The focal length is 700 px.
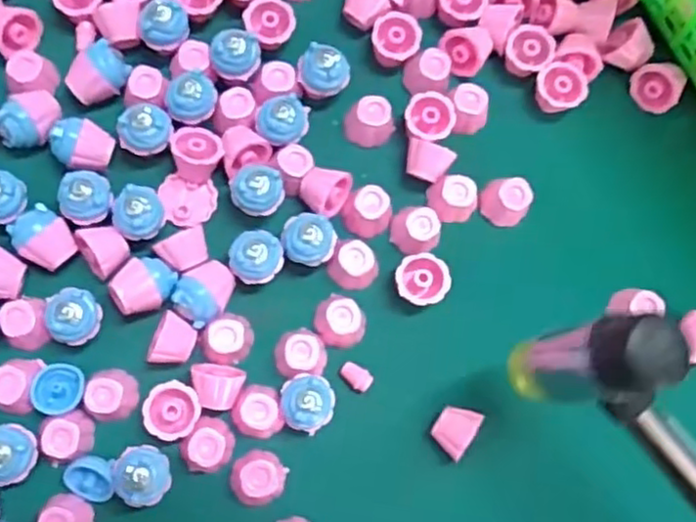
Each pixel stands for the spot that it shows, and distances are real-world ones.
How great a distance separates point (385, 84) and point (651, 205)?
0.417 feet

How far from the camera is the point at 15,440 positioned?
23.6cm

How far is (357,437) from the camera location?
274mm

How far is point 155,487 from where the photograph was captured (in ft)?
0.798

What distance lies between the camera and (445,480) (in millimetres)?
274

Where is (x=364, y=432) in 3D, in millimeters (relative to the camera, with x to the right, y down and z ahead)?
(6, 67, 275)

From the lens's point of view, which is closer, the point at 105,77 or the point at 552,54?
the point at 105,77

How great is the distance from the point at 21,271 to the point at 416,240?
0.503 ft

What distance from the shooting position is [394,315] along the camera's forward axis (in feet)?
0.950

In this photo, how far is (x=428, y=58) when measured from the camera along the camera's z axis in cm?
30.2

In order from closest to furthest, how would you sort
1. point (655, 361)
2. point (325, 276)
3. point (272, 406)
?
1. point (655, 361)
2. point (272, 406)
3. point (325, 276)

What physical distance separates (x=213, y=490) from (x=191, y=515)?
0.49 inches

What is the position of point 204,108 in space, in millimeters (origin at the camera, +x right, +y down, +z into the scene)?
(-57, -60, 280)

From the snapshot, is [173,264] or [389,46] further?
[389,46]

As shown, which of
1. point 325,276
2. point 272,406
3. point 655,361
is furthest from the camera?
point 325,276

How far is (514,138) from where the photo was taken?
318 millimetres

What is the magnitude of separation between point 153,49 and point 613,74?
198 mm

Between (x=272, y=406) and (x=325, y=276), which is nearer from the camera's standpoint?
(x=272, y=406)

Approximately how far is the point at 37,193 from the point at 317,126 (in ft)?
0.386

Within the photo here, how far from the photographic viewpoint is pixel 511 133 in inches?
12.51

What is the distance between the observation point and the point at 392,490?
0.894 feet

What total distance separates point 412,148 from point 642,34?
112 mm

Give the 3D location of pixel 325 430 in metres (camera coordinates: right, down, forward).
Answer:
(-0.009, 0.067, 0.274)
